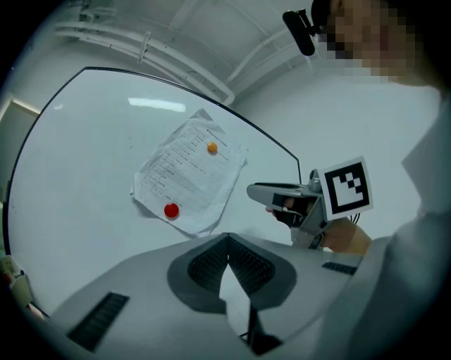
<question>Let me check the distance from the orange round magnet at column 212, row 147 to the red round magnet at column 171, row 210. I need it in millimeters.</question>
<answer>About 188 mm.</answer>
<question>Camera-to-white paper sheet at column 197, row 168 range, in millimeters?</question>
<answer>About 254 mm.</answer>
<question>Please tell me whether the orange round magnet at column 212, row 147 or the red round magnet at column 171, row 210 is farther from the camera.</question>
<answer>The orange round magnet.</answer>
